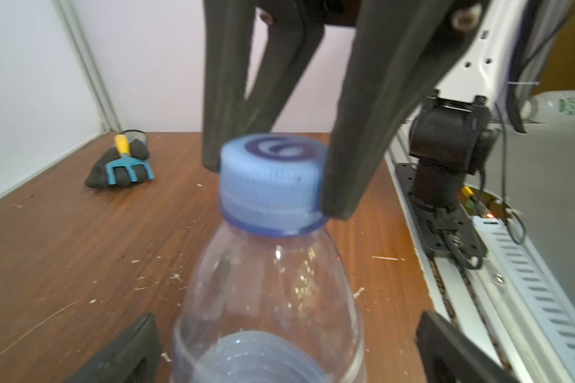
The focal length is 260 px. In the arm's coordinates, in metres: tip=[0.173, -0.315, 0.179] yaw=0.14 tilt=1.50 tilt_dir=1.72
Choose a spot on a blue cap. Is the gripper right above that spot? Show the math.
Blue cap: pixel (272, 176)
Going straight down, the gripper lands at: (283, 319)
Error right in the picture ≈ 0.003 m
Error up in the picture ≈ 0.000 m
Picture right, in the arm's axes = (cos(yaw), sin(yaw)) = (cos(0.14), sin(0.14)) = (0.990, 0.140)
Picture up, in the arm's axes = (-sin(yaw), cos(yaw)) = (-0.140, 0.990)
Move = error right × picture right + error up × picture up = 0.003 × (0.990, 0.140) + 0.000 × (-0.140, 0.990) = (0.003, 0.000) m
New position = tip + move = (0.173, -0.315) + (0.003, 0.000) = (0.176, -0.315) m
Length of the move = √(0.003² + 0.000²) = 0.003 m
Lined up (within 0.02 m)? 0.003 < 0.02, so yes
